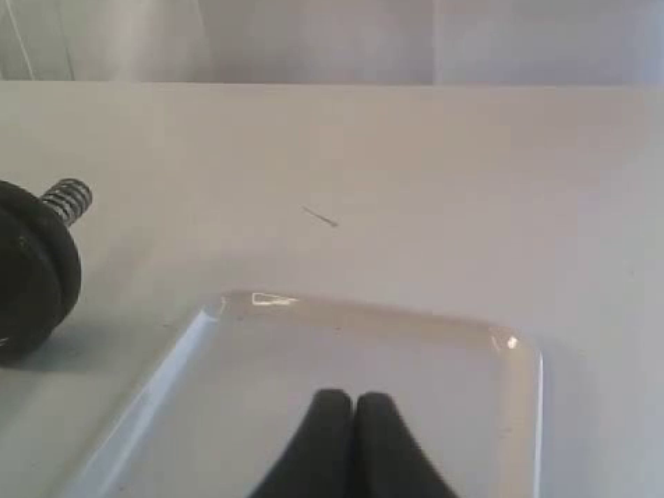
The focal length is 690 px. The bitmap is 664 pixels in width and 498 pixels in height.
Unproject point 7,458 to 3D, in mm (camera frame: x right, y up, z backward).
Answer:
(-153, -99, -332)

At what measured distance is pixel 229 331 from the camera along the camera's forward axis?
40.3 cm

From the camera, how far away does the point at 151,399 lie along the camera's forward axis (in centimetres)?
35.8

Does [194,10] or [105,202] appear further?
[194,10]

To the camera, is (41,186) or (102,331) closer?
(102,331)

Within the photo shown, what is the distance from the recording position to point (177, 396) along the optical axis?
0.360 metres

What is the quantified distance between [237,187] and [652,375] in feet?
1.103

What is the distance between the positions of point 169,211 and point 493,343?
0.271m

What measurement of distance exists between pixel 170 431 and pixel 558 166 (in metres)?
0.380

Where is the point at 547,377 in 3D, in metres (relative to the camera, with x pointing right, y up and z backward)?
(0.113, -0.067, -0.359)

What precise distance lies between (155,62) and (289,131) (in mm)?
227

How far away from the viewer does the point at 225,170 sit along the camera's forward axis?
582mm

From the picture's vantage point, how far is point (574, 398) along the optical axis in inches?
13.59

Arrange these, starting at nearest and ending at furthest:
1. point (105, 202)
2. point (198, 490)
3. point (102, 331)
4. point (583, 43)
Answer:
point (198, 490) → point (102, 331) → point (105, 202) → point (583, 43)

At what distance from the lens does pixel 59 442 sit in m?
0.337

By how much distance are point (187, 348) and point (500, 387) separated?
0.173 meters

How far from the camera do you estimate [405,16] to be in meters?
0.721

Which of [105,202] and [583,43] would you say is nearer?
[105,202]

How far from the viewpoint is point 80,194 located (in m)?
0.435

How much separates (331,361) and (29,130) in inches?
17.32

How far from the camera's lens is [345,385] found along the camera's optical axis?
14.15 inches

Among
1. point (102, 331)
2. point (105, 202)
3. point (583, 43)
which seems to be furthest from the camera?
point (583, 43)

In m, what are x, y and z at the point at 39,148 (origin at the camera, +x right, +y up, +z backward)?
(-0.262, 0.090, -0.630)
